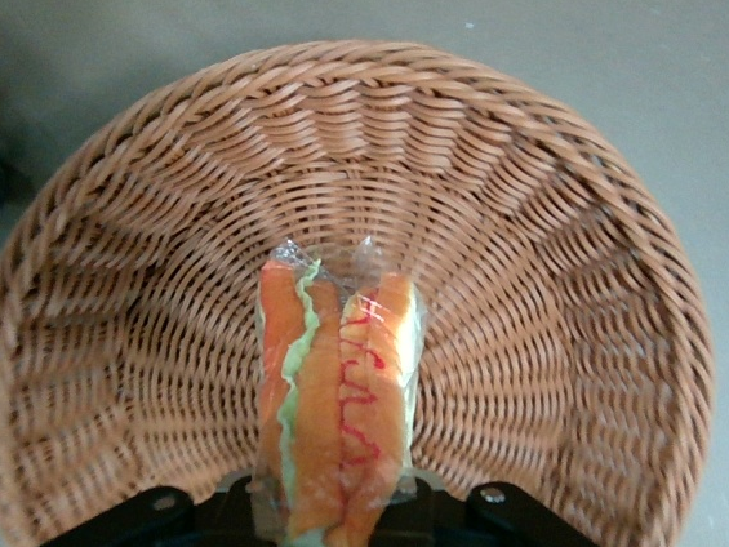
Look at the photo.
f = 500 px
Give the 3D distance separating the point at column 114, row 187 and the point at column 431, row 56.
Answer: 5.0 inches.
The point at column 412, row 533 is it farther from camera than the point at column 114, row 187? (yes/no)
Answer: No.
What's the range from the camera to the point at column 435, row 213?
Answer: 8.9 inches.
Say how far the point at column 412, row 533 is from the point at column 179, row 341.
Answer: 6.6 inches.
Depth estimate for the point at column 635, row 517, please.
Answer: 8.2 inches.
